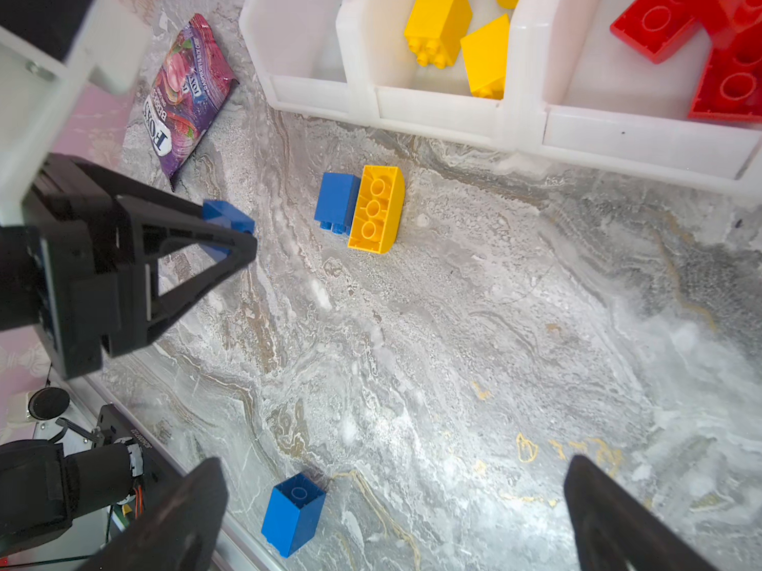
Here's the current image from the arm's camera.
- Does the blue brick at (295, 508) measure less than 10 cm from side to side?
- yes
